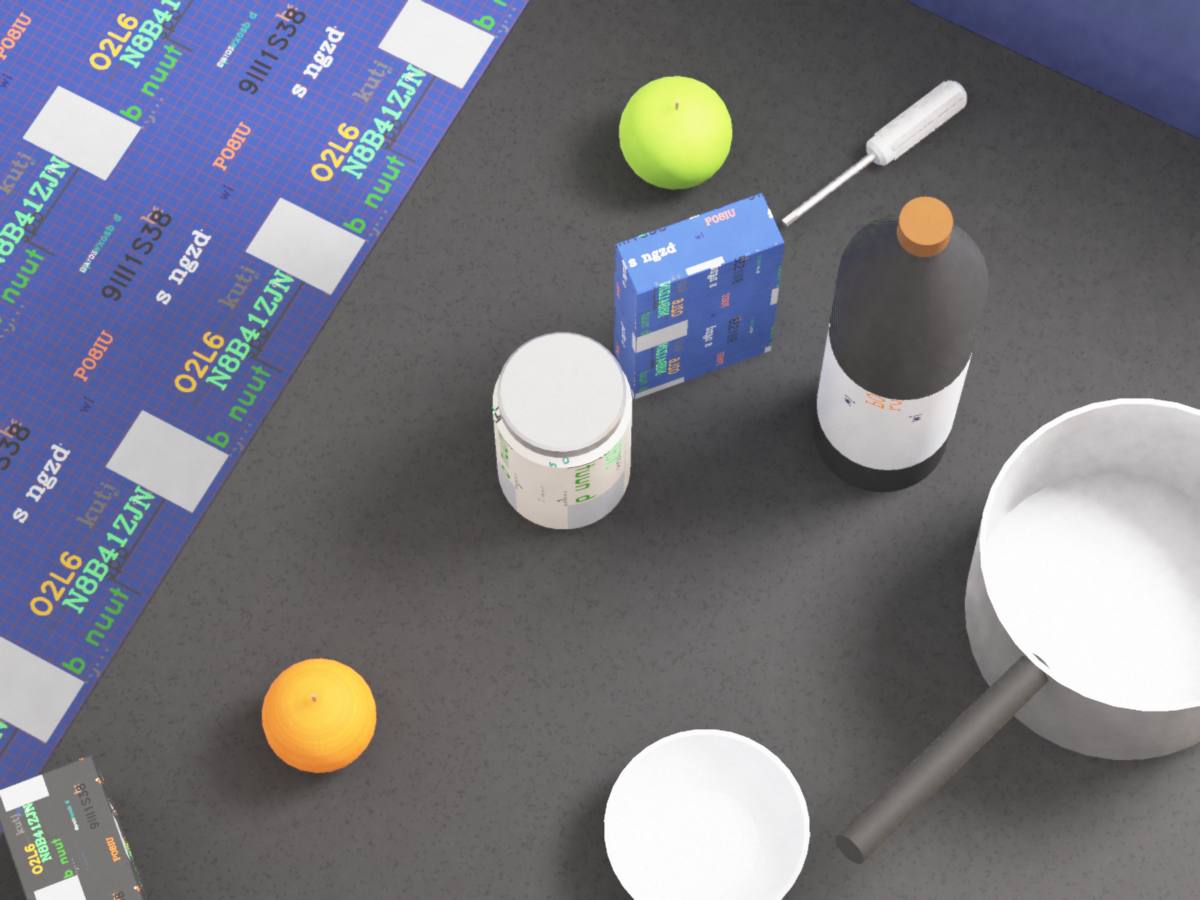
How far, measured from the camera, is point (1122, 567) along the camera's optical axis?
203.8 centimetres

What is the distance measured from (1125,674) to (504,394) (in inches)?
17.03

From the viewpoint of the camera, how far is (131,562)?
2.827 m

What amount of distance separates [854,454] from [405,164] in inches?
41.36

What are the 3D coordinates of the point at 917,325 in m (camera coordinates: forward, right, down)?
(1.834, 0.182, -0.072)

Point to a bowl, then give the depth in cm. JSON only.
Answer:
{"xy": [706, 821], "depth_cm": 197.7}

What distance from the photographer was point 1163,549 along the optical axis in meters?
2.043

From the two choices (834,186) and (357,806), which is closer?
(357,806)

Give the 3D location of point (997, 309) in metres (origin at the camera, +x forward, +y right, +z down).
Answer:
(2.109, 0.263, -0.093)

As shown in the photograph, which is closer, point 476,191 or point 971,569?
point 971,569

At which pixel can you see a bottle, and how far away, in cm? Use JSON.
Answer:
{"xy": [898, 346], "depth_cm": 184.6}

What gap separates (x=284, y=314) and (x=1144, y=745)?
1178 mm

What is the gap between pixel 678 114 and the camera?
2.085 meters

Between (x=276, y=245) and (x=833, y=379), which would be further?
(x=276, y=245)

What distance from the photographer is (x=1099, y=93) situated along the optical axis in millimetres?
2169

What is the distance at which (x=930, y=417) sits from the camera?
1.955 meters

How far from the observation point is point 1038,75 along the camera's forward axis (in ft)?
7.131

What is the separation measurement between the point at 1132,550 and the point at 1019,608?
8.4 cm

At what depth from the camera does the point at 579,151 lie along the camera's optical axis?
2.152 m
